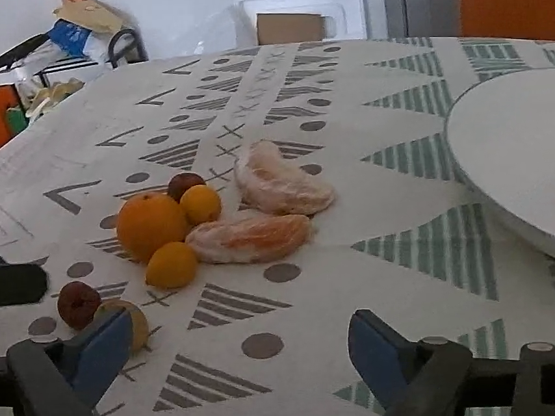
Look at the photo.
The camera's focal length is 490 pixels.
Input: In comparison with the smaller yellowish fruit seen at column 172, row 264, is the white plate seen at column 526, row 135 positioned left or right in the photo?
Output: right
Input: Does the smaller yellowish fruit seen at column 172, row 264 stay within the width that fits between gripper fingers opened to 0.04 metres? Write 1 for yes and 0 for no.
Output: 1
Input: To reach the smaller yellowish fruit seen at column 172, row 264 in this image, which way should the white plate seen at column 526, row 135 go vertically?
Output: down
